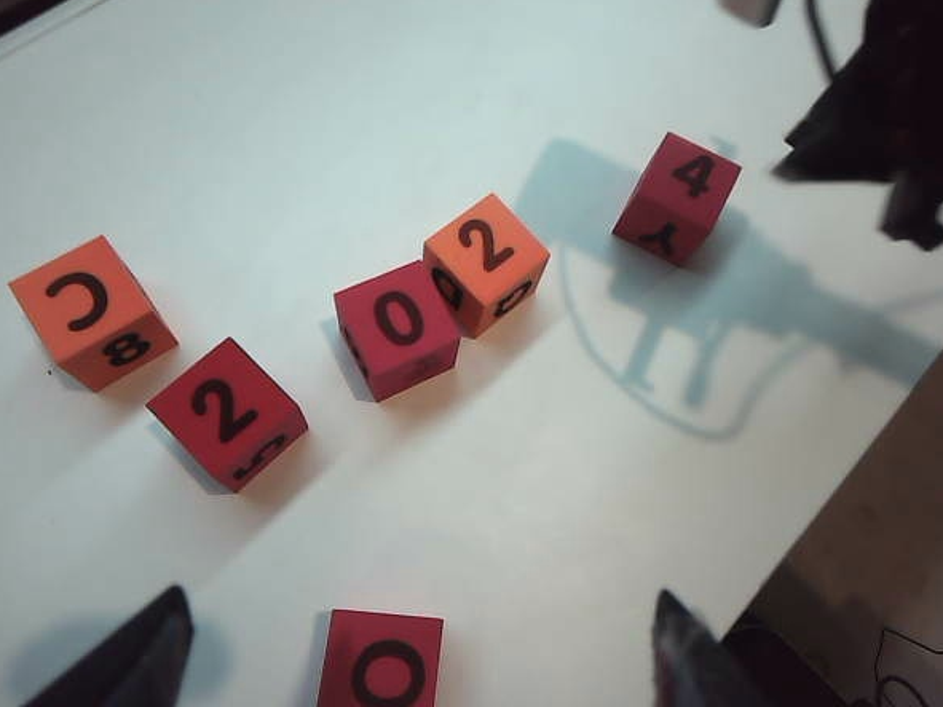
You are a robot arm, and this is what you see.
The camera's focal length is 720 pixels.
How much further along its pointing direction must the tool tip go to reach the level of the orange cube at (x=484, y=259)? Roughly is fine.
0.30m
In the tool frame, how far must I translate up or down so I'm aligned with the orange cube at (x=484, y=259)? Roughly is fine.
down 0.08m
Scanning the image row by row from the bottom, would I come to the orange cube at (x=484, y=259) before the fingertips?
no
